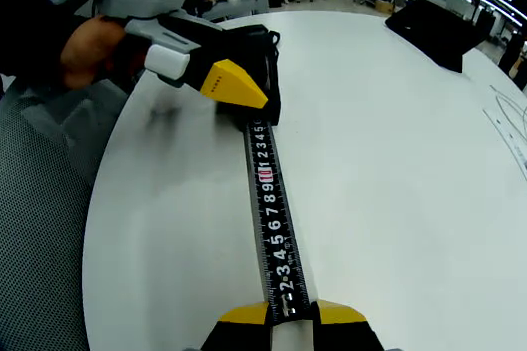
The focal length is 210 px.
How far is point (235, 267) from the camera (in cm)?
13.6
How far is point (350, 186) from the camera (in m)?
0.159
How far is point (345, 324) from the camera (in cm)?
7.9
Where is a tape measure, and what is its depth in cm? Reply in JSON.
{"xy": [281, 267], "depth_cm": 11.9}
